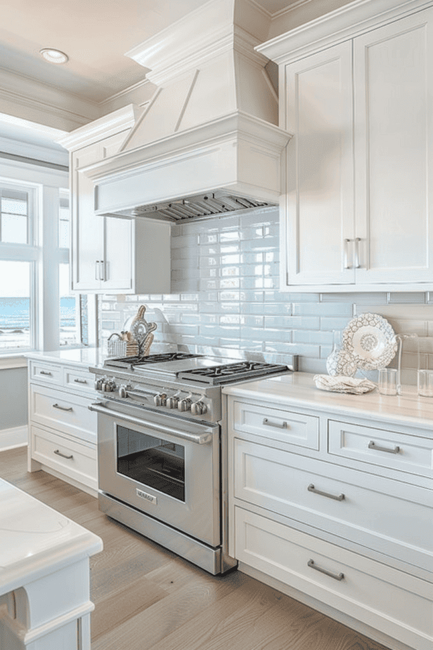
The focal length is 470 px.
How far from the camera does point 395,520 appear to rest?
1.68m

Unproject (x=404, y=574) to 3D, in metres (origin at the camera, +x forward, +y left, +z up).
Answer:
(1.65, -0.67, -0.88)

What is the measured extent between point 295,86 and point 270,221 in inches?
28.8

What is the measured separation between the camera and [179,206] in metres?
2.85

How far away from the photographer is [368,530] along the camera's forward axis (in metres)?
1.75

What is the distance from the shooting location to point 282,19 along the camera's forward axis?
2613mm

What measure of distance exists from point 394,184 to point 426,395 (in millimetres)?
893

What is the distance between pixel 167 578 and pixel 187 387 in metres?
0.90

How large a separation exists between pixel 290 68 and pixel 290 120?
25 centimetres

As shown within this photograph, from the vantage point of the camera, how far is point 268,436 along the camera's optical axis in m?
2.05

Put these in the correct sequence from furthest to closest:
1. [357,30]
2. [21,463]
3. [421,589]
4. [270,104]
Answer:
1. [21,463]
2. [270,104]
3. [357,30]
4. [421,589]

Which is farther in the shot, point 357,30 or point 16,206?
point 16,206

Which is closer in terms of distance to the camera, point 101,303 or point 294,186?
point 294,186

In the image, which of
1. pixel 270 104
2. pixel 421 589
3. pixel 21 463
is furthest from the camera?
pixel 21 463

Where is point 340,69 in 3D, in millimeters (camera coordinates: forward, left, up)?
(2133, -563, 1162)

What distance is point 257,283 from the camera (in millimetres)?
2861

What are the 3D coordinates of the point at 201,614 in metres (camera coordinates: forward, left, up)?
(1.97, 0.06, -1.21)

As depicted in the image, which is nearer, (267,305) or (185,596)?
(185,596)

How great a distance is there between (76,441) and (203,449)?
137 cm

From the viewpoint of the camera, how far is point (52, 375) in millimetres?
3412

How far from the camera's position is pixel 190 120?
247cm

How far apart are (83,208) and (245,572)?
2.74 meters

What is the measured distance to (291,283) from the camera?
236 centimetres
